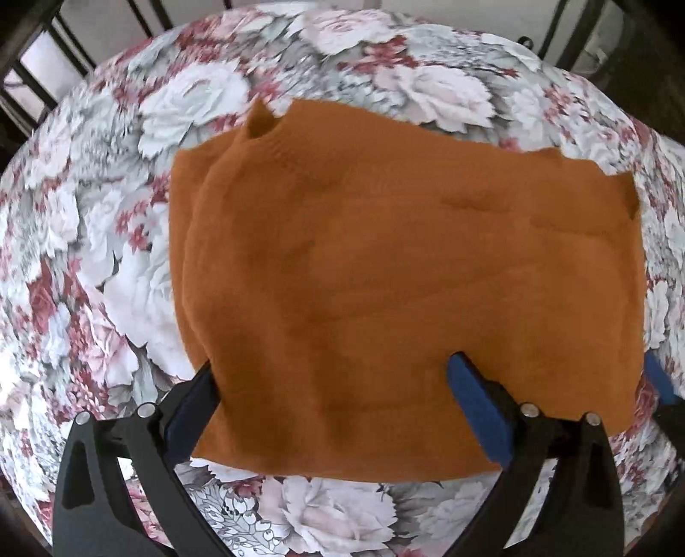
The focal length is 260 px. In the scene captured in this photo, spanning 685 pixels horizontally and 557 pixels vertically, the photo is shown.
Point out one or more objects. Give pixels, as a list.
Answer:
- flower-print sheet (107,257)

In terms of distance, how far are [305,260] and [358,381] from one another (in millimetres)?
60

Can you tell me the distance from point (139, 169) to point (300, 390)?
0.20 meters

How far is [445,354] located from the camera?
110 mm

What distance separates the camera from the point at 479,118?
0.15 meters

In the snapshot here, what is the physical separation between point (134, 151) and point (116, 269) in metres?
0.10

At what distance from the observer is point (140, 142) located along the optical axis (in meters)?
0.15

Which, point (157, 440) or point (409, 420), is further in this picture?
point (409, 420)

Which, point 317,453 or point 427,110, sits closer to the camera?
point 317,453

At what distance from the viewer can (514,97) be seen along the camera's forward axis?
0.507 ft

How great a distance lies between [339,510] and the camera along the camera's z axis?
120 mm

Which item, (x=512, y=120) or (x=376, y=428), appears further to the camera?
(x=512, y=120)

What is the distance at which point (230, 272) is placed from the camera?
0.11 m

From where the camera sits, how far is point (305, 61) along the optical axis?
6.35 inches

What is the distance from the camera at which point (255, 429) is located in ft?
0.35

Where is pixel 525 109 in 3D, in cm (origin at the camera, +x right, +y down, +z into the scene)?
(16.8, -15.8, 15.2)

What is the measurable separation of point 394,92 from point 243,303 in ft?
0.60

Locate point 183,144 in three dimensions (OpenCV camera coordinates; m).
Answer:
(-0.122, -0.109, 0.157)
